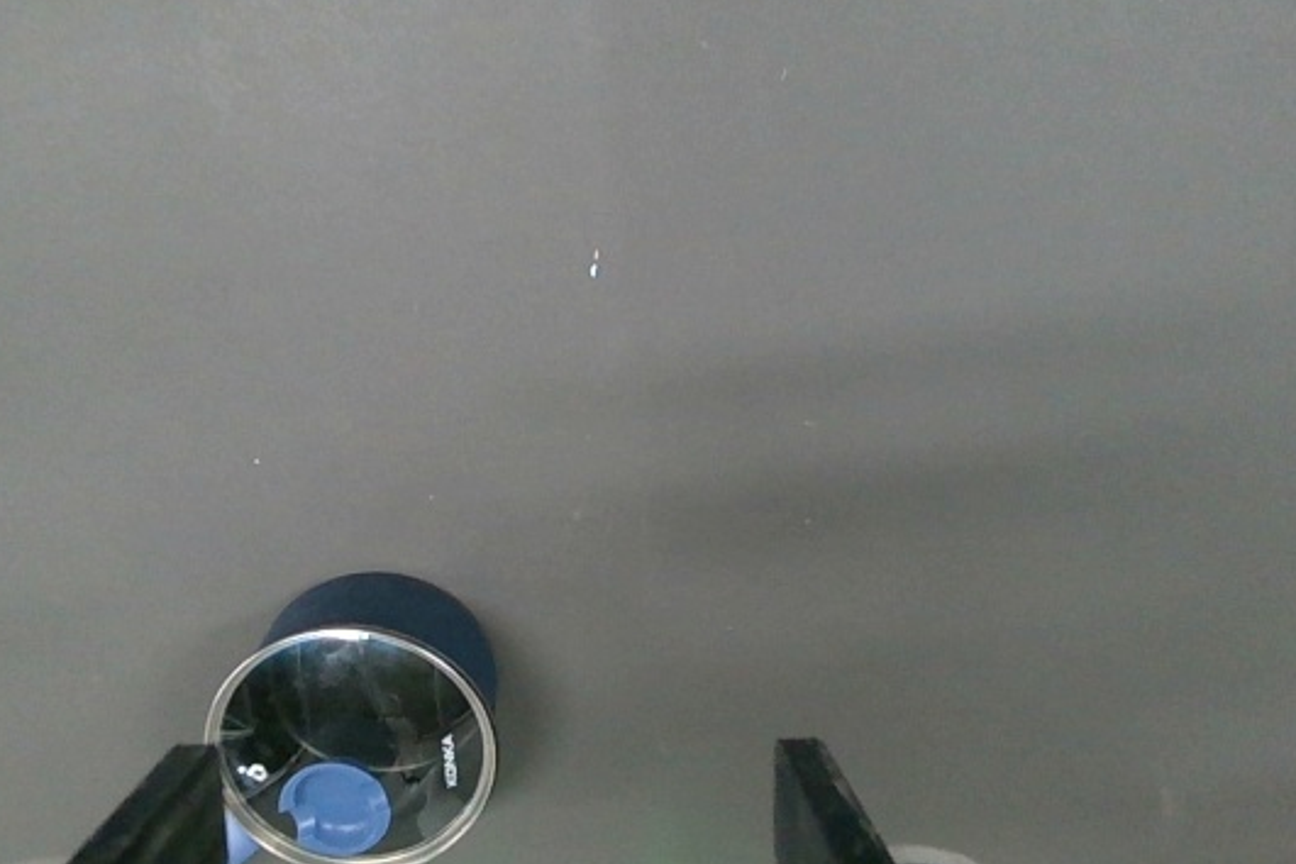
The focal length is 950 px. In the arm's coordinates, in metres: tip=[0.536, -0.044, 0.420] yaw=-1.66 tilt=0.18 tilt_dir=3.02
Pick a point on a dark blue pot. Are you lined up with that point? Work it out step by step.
Dark blue pot: pixel (360, 740)
Spot straight below the gripper: (547, 358)
Gap right in the picture ≈ -0.112 m
Gap up in the picture ≈ -0.204 m
Picture right, in the arm's axes = (cos(yaw), sin(yaw)) = (cos(-1.66), sin(-1.66)) = (-0.089, -0.996)
Picture up, in the arm's axes = (-sin(yaw), cos(yaw)) = (0.996, -0.089)
Move = gap right * picture right + gap up * picture up = -0.112 * (-0.089, -0.996) + (-0.204) * (0.996, -0.089) = (-0.193, 0.130) m
Target = tip + move = (0.536, -0.044) + (-0.193, 0.130) = (0.343, 0.086) m
Length of the move = sqrt((-0.193)^2 + 0.130^2) = 0.233 m
Lined up (within 0.02 m)? 0.233 >= 0.02, so no
